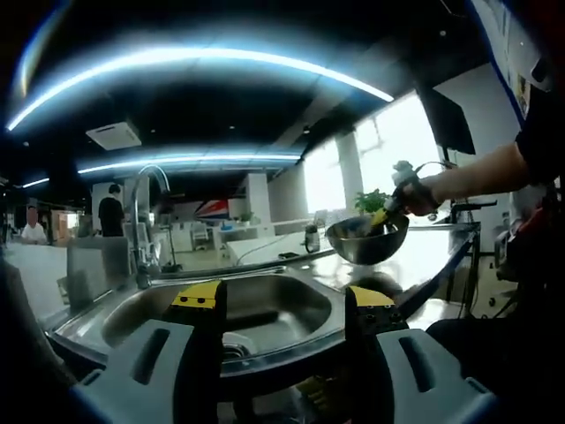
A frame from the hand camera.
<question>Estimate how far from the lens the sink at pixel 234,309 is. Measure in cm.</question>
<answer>42.7 cm</answer>
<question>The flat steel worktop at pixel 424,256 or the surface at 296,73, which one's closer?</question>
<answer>the flat steel worktop at pixel 424,256</answer>
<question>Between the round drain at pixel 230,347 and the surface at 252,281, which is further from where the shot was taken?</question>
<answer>the surface at 252,281</answer>
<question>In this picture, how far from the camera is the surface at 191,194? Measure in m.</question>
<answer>4.413 m</answer>
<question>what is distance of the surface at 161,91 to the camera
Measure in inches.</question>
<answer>65.3 in</answer>
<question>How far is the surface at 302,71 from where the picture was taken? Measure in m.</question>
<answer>1.840 m</answer>
